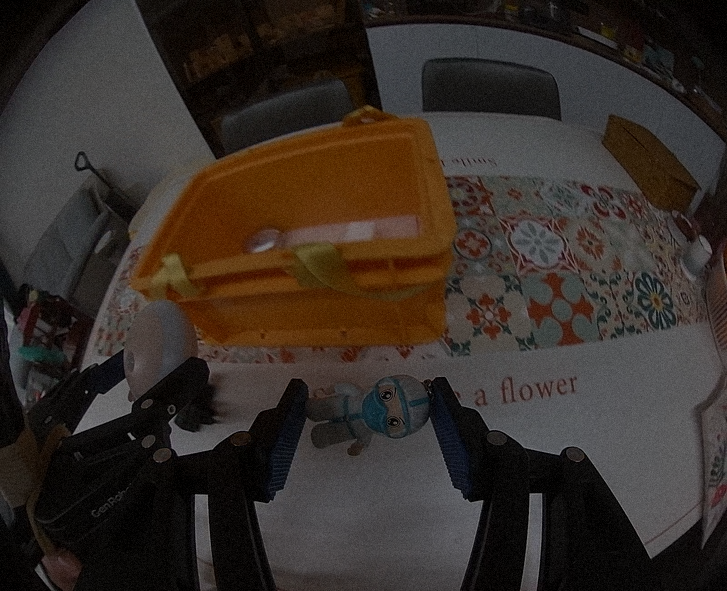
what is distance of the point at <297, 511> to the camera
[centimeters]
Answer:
21.6 centimeters
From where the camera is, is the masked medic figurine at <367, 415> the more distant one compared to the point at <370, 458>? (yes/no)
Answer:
No
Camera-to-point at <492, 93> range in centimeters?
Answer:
48.3 centimeters
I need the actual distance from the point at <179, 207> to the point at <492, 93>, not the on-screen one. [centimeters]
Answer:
71.3 centimeters
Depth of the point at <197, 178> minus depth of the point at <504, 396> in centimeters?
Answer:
4.3 centimeters
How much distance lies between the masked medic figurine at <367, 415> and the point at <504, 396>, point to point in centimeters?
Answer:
18.9 centimeters
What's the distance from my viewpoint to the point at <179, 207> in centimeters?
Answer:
25.6 centimeters
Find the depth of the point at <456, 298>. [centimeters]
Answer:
29.4 centimeters
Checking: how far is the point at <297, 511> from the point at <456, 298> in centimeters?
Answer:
27.6 centimeters
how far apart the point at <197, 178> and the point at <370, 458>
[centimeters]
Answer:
37.9 centimeters
